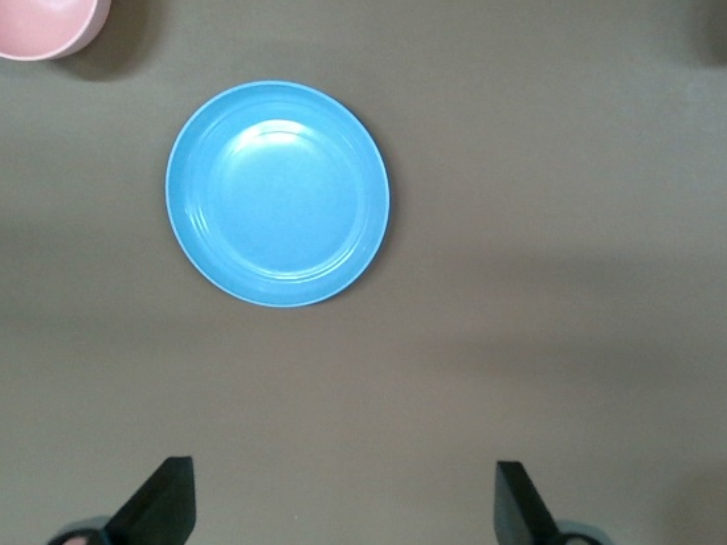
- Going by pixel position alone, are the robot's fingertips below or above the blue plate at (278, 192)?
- Below
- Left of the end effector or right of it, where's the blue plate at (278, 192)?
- Left
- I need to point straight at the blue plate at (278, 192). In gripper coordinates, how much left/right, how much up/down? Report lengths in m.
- Left 0.083 m; up 0.110 m
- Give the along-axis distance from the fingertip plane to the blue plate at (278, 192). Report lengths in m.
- 0.324 m
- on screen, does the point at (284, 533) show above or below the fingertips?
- Below
